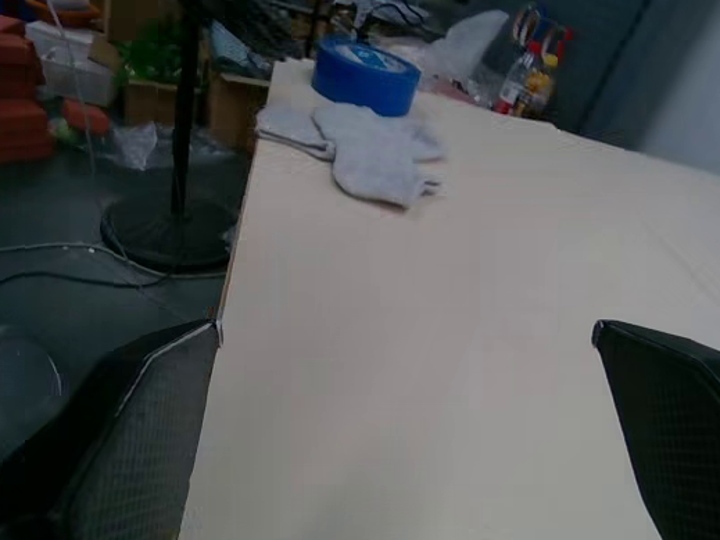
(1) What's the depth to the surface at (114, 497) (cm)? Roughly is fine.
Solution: 6
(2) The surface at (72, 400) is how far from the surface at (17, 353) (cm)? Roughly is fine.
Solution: 33
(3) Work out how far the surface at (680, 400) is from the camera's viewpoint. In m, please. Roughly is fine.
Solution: 0.07
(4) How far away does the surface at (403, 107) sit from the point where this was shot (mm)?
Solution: 593
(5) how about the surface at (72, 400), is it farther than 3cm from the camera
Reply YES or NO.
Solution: YES
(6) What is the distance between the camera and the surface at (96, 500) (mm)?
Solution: 59
